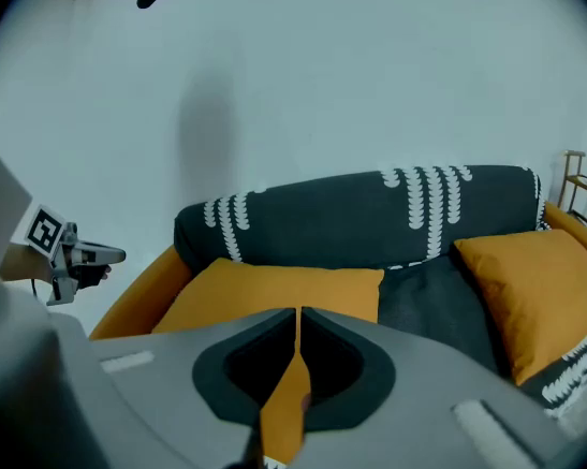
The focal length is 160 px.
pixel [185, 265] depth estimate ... 23.0 inches.
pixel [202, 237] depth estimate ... 22.2 inches.
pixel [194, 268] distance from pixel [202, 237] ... 5.6 inches.
